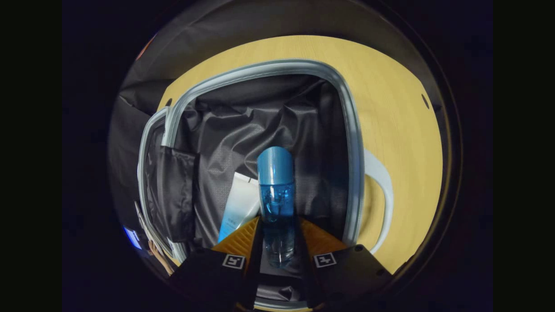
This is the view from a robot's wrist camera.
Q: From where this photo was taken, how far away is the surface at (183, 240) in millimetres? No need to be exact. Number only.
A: 135
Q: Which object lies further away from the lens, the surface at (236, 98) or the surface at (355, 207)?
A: surface at (236, 98)
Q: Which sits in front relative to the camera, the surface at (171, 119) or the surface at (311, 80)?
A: surface at (311, 80)
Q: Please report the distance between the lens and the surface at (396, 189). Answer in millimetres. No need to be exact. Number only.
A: 142
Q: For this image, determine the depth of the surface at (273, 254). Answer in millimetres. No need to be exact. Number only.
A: 116
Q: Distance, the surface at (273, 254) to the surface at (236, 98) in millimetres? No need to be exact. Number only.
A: 216
